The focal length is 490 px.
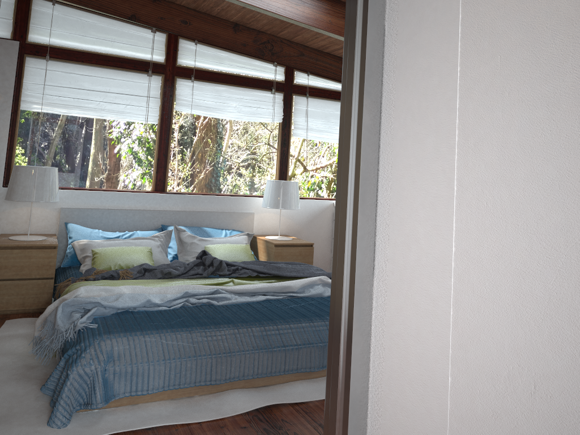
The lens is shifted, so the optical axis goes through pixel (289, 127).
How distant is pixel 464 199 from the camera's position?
34.4 inches

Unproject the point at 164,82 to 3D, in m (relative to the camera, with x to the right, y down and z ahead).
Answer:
(-1.28, -0.46, 5.06)

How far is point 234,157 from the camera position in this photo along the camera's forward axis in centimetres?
535

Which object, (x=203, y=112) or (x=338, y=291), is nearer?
(x=338, y=291)

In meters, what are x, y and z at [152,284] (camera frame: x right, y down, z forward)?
(-0.92, 1.04, 3.30)

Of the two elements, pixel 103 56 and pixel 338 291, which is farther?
pixel 103 56

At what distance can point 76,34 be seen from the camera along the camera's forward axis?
4.68 meters

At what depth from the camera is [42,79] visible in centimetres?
453

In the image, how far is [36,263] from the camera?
3.77 m

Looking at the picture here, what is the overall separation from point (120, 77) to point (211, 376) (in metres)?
3.18

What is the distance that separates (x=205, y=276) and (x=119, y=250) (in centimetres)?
81

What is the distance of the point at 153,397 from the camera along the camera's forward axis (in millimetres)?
2406

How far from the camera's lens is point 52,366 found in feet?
8.98

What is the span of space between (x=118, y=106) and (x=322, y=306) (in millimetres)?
2787

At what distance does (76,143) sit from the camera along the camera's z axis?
4655 millimetres

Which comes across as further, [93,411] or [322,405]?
[322,405]

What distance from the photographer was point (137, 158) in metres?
4.90

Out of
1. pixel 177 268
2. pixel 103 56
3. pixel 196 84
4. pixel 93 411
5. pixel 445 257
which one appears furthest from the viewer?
pixel 196 84

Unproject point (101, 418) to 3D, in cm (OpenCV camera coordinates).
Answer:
(-85, 131, 222)

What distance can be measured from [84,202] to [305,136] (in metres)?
2.44

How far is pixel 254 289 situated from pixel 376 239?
2463mm

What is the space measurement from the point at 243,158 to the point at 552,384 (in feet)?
15.7

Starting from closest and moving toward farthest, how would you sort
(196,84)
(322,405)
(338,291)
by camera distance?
(338,291) → (322,405) → (196,84)
